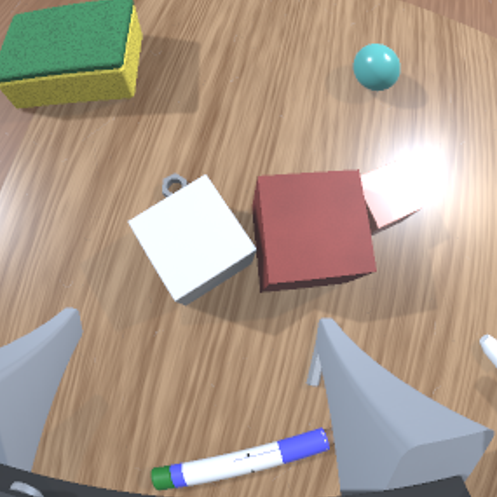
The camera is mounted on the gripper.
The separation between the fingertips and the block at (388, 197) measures 127 millimetres.
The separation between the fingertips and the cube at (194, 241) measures 68 millimetres.
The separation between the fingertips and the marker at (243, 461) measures 111 millimetres.
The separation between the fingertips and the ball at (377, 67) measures 186 millimetres.
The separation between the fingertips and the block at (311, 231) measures 78 millimetres.
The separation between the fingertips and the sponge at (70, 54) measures 175 millimetres.
